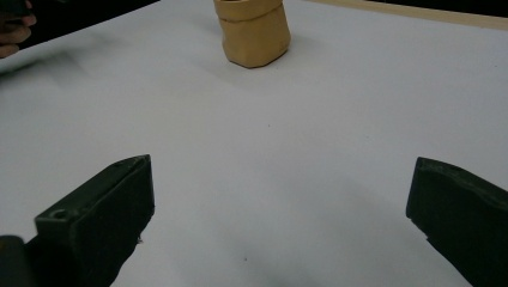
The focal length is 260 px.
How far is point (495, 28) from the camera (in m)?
0.29
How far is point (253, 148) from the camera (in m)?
0.22
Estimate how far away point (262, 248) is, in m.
0.16
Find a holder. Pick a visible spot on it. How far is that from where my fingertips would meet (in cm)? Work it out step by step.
Where the fingertips would meet: pixel (274, 163), depth ≈ 11.2 cm
Holder: pixel (252, 31), depth ≈ 28.2 cm
Ahead = object depth - fingertip depth = 28.2 - 11.2 = 17.0 cm
Right of the fingertips ≈ -1.0 cm
Down from the fingertips ≈ -13.1 cm
Straight-line distance = √(ahead² + right² + down²) = √(17.0² + (-1.0)² + (-13.1)²) = 21.5 cm
